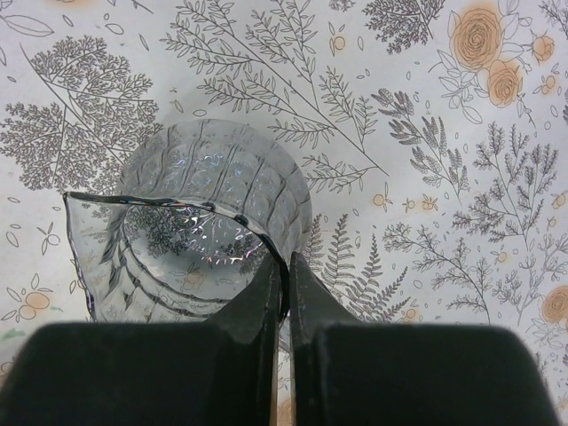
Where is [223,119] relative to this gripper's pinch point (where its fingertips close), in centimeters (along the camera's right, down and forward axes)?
(-3.7, -7.8, 6.0)

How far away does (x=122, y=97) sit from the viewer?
0.19 meters

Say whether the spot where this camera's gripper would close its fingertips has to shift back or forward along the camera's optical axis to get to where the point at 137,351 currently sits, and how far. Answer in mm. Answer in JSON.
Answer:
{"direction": "back", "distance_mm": 118}

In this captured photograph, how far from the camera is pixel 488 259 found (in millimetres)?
293

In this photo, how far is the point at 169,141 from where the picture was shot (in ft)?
0.67

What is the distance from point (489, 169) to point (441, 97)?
73mm

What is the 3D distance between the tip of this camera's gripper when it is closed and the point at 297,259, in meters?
0.02

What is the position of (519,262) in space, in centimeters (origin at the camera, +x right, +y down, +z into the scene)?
(20.4, 4.0, 30.3)

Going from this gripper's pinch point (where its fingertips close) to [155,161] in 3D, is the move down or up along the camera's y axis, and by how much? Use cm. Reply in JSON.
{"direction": "up", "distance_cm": 5.1}

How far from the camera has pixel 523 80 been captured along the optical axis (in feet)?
0.83

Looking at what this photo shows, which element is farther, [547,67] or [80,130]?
[547,67]

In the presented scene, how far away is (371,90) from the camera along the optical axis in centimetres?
22.7

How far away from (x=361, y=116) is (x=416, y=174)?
62 millimetres

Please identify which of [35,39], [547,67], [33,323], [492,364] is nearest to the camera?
[492,364]

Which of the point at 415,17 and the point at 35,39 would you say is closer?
the point at 35,39

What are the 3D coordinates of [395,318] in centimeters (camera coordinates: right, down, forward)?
(8.9, 8.4, 28.6)

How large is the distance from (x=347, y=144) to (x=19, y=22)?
7.51 inches

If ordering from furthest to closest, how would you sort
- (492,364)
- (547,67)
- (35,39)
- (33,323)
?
(547,67) > (33,323) > (35,39) > (492,364)

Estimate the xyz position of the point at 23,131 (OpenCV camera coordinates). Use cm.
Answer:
(-14.3, -4.6, 18.6)

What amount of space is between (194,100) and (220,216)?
0.237 ft

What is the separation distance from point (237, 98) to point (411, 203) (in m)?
0.15

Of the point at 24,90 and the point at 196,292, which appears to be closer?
the point at 24,90

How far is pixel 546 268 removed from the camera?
1.027 feet

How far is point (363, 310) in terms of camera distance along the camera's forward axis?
275mm

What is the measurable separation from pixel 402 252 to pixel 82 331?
0.854ft

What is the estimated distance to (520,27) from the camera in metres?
0.24

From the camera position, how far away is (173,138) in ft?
0.67
